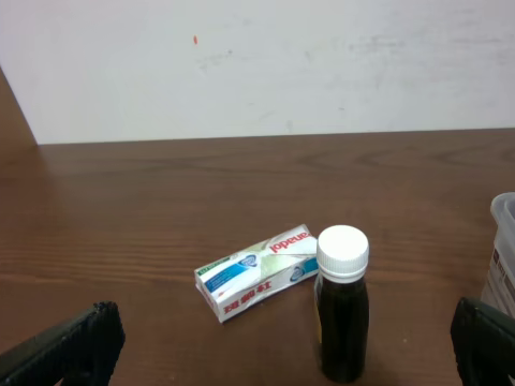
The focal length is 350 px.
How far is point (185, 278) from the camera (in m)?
0.34
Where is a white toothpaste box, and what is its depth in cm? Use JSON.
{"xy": [240, 279], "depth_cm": 28.7}
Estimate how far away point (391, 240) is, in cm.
36.4
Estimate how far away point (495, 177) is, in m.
0.45
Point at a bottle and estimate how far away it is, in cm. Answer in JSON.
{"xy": [341, 298], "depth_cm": 20.0}
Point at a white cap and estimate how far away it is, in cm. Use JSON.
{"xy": [343, 241], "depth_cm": 19.8}
